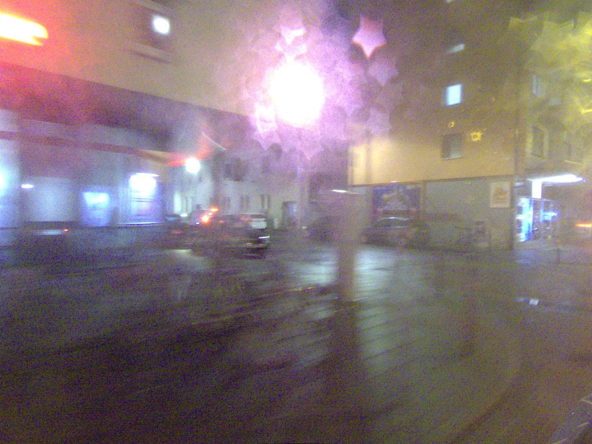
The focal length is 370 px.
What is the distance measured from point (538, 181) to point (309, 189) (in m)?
16.4

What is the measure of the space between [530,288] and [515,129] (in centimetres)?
1257

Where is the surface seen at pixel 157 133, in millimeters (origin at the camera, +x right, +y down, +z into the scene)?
(-3327, -2043, 8817)

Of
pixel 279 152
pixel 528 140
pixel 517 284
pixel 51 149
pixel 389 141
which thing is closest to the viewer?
pixel 51 149

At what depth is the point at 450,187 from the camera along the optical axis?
2003 centimetres

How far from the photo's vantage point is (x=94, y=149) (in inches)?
293

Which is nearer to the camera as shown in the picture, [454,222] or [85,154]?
[85,154]

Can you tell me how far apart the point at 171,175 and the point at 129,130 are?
187 cm

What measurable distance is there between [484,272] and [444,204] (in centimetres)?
1112

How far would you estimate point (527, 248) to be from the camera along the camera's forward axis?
17238 mm

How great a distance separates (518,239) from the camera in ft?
58.0

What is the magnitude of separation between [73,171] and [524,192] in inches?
746

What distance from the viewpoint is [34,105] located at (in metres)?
5.48

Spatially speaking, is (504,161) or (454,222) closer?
(504,161)

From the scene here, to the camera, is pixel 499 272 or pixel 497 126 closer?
pixel 499 272

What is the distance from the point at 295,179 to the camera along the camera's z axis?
32.0 meters

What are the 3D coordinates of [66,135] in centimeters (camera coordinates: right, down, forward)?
(-452, -163, 724)

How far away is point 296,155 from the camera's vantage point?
31837 millimetres

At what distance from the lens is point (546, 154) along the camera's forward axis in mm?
18700

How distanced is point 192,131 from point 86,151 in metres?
2.70

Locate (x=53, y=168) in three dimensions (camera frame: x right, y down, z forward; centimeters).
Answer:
(-465, -99, 707)

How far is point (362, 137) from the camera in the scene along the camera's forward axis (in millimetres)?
5207

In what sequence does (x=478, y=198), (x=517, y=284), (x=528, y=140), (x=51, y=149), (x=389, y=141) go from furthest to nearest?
(x=389, y=141) > (x=478, y=198) > (x=528, y=140) > (x=517, y=284) > (x=51, y=149)
